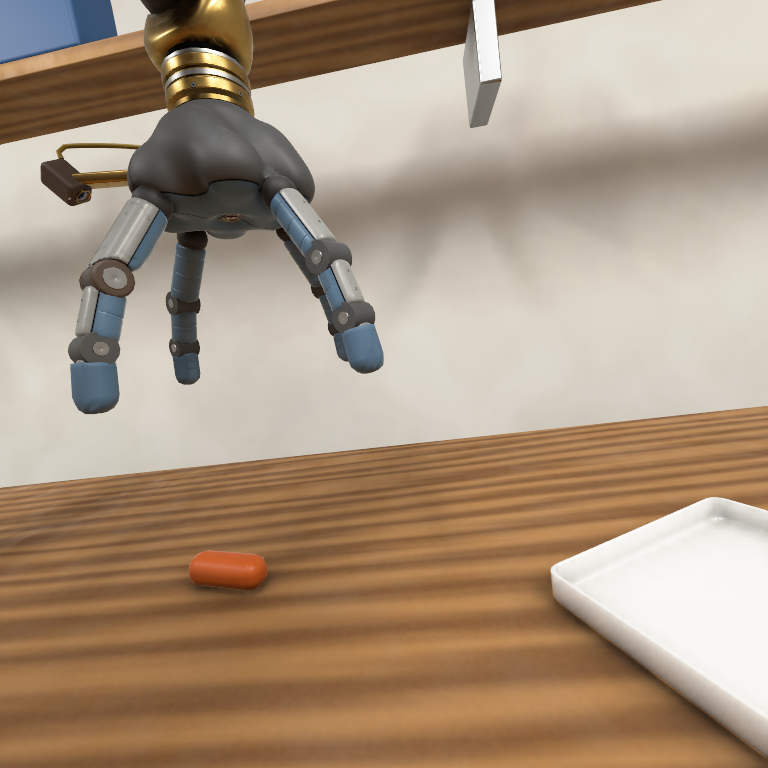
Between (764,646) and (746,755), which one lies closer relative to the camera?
(746,755)

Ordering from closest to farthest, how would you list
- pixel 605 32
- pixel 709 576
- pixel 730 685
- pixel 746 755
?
pixel 746 755 → pixel 730 685 → pixel 709 576 → pixel 605 32

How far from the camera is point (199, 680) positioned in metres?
0.24

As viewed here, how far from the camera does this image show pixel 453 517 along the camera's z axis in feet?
1.29

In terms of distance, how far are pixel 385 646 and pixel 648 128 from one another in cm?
137.4

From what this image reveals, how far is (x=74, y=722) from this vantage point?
21.9 cm

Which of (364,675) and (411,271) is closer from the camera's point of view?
(364,675)

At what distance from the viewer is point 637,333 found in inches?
44.50

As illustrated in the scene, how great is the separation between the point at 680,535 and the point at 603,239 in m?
1.03

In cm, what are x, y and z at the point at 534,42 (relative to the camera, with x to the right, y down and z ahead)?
(40.4, -91.6, 105.4)

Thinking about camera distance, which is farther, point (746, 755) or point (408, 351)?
point (408, 351)

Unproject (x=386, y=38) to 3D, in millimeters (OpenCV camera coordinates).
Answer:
(5, -697, 792)

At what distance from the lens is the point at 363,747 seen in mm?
184

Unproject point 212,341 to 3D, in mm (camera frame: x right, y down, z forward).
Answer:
(-548, -136, 1254)

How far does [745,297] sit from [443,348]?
33.08 inches

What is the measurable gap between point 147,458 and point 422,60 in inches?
58.44

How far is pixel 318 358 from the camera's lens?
122.9 centimetres

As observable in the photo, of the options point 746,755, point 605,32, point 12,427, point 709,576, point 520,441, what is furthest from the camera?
point 12,427

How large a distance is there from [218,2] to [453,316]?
971mm

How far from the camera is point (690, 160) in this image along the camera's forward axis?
1.06 metres

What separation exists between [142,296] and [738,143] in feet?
5.78

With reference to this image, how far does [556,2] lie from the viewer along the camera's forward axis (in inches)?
29.94

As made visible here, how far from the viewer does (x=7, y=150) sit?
1232 millimetres
